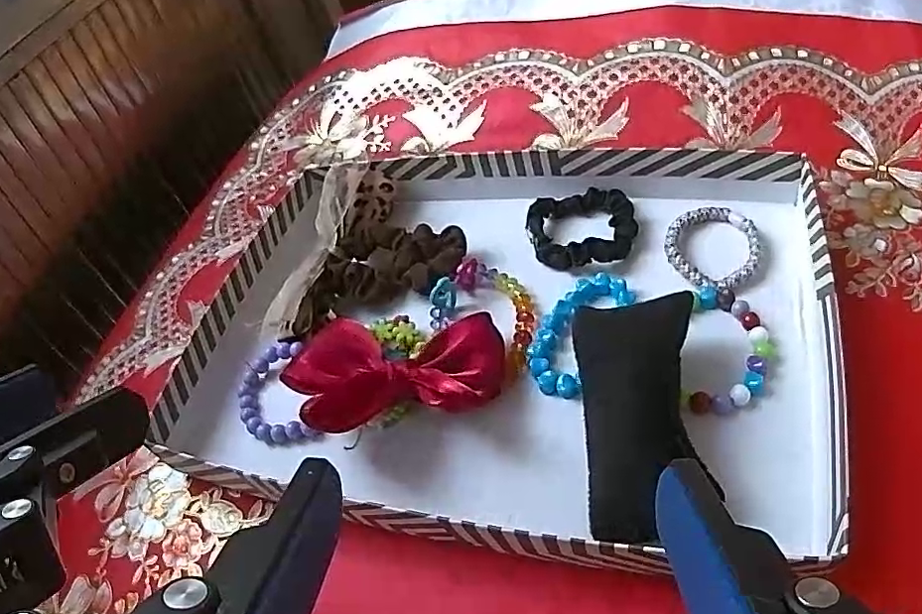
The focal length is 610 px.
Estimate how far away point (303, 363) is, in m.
0.298
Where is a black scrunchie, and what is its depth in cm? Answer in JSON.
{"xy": [575, 254], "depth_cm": 32.0}
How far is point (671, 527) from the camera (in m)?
0.108
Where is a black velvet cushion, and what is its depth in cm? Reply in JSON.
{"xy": [624, 348], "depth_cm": 25.3}
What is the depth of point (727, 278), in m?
0.295
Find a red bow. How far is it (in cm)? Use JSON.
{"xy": [348, 384], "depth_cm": 27.3}
